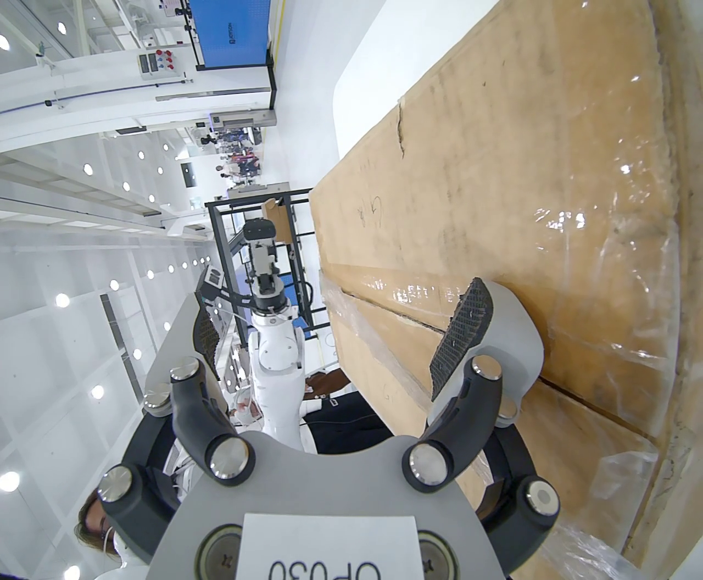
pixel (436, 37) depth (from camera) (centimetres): 27.0
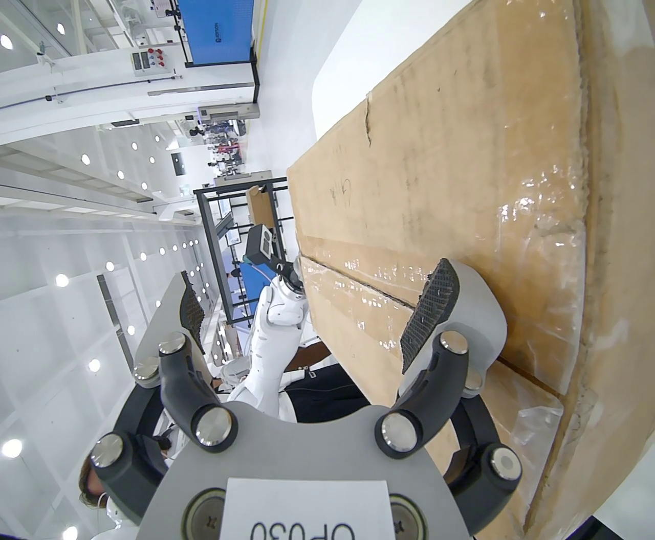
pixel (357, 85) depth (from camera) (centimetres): 40.4
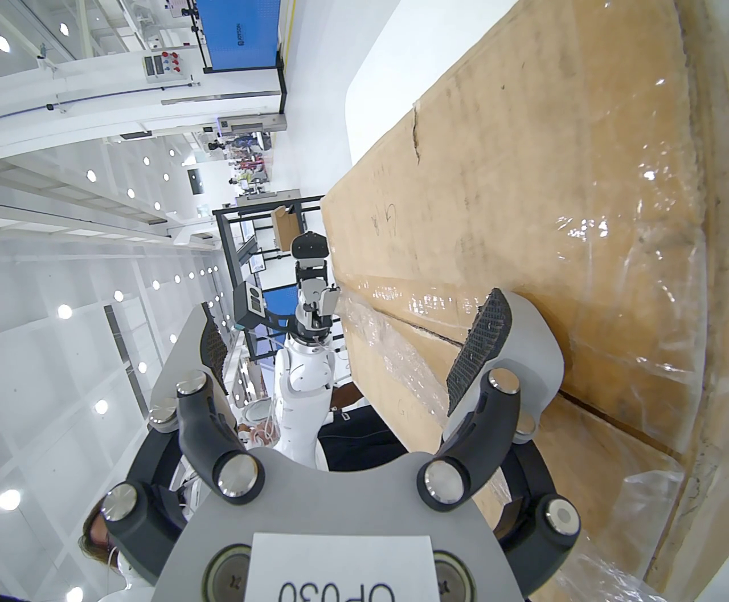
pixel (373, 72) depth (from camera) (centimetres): 44.6
